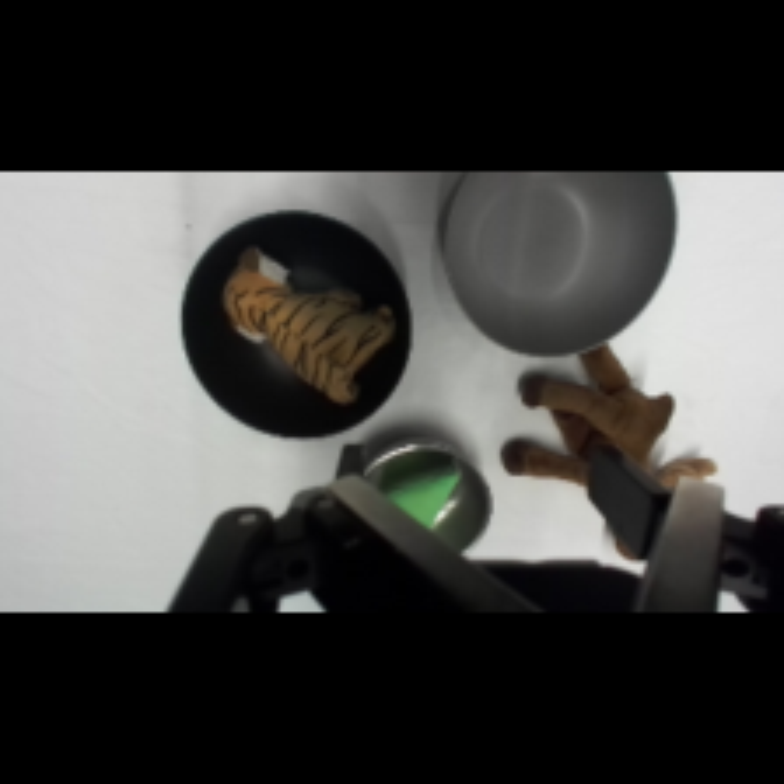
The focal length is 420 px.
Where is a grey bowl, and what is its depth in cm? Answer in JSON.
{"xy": [558, 253], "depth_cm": 37.4}
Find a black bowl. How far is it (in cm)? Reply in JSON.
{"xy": [250, 390], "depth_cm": 36.7}
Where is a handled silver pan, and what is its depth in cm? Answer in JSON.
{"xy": [421, 491], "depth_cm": 35.9}
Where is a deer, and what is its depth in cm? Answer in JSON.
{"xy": [603, 421], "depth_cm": 36.7}
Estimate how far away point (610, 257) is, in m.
0.364
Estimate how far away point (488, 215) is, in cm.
36.2
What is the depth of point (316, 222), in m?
0.311
